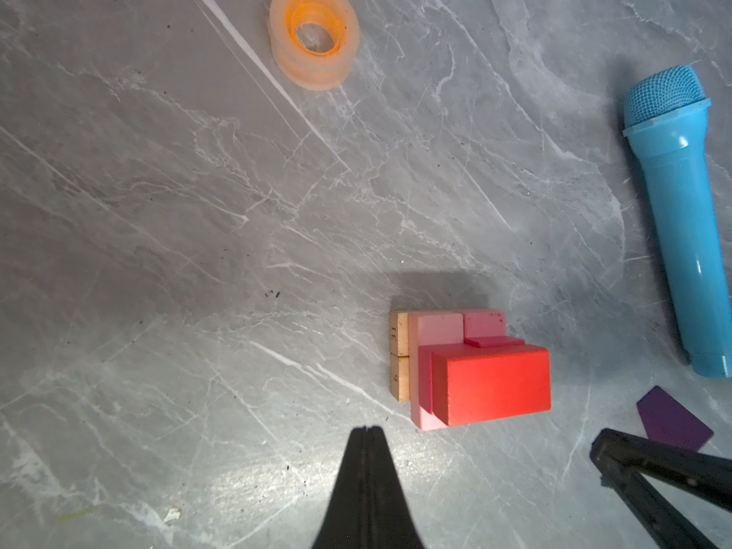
Find the depth of pixel [371, 36]. (Unit: meters)
Answer: 0.202m
Tell me if pixel [137, 103] is nearer to the camera than 0.4m.
Answer: Yes
Need to know the nearer one: pixel [521, 29] or pixel [535, 402].
Answer: Pixel [535, 402]
